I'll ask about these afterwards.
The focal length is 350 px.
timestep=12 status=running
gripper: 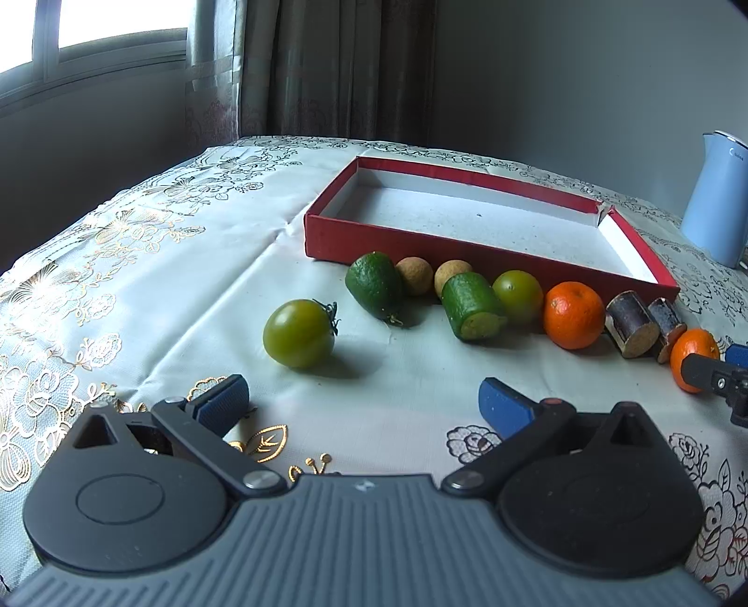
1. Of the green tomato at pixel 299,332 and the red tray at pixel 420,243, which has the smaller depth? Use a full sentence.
Between the green tomato at pixel 299,332 and the red tray at pixel 420,243, the one more in the foreground is the green tomato.
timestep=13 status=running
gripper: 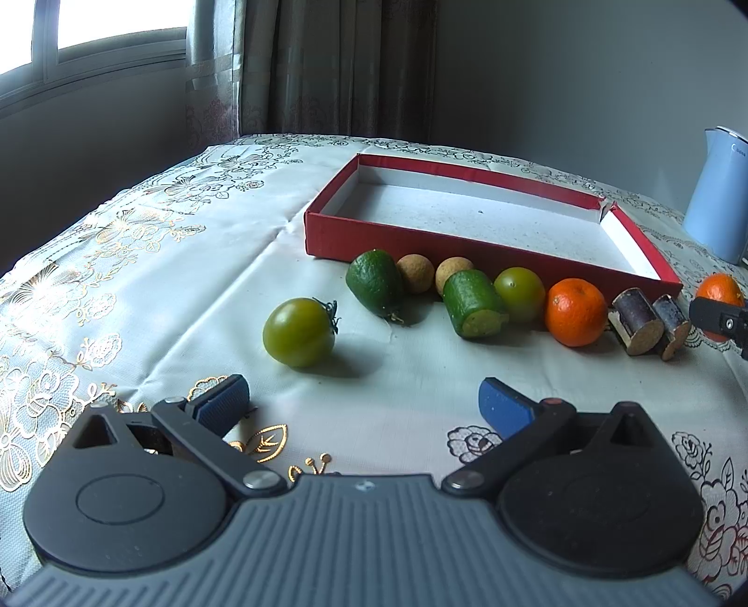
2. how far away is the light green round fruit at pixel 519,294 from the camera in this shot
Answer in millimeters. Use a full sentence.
The picture puts the light green round fruit at pixel 519,294 at a depth of 188mm.
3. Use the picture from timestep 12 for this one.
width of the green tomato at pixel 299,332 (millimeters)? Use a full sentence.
The breadth of the green tomato at pixel 299,332 is about 33mm.
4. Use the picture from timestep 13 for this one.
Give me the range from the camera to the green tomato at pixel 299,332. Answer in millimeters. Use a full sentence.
The green tomato at pixel 299,332 is at a depth of 152mm.
